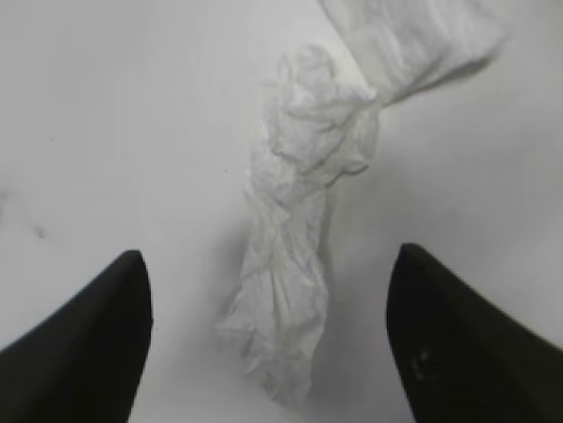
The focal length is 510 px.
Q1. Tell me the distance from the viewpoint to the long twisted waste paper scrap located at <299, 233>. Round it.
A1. It's 6 inches away.

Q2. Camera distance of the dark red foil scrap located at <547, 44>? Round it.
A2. The camera can't see the dark red foil scrap from here.

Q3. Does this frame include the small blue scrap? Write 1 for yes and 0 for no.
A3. 0

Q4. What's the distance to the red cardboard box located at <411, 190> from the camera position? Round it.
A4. I can't find the red cardboard box in this picture.

